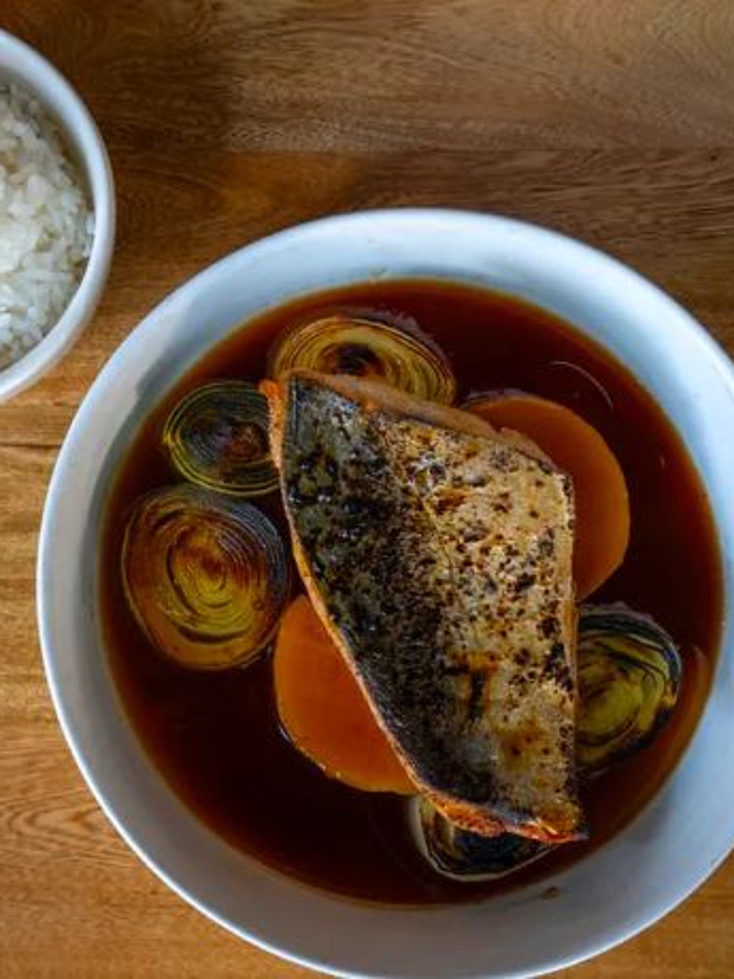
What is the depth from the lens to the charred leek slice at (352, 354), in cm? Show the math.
Edge pixels: (272, 354), (457, 384)
Real span parallel to the image plane ≈ 4.9 cm
Span in pixels = sqrt((457 - 272)^2 + (384 - 354)^2) = 187 px
Focal length ≈ 1240 px
Distance from the camera = focal length * real span / span in pixels = 1240 * 4.9 / 187 = 32.5 cm
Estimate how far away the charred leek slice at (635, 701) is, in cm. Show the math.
Edge pixels: (593, 604), (591, 777)
Real span parallel to the image plane ≈ 4.4 cm
Span in pixels = sqrt((593 - 591)^2 + (777 - 604)^2) = 173 px
Distance from the camera = focal length * real span / span in pixels = 1240 * 4.4 / 173 = 31.5 cm
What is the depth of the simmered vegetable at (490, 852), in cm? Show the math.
Edge pixels: (408, 804), (547, 855)
Real span parallel to the image plane ≈ 3.7 cm
Span in pixels = sqrt((547 - 408)^2 + (855 - 804)^2) = 148 px
Distance from the camera = focal length * real span / span in pixels = 1240 * 3.7 / 148 = 31.0 cm
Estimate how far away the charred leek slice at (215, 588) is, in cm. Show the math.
Edge pixels: (205, 489), (205, 671)
Real span parallel to the image plane ≈ 4.7 cm
Span in pixels = 671 - 489 = 182 px
Distance from the camera = focal length * real span / span in pixels = 1240 * 4.7 / 182 = 32.0 cm
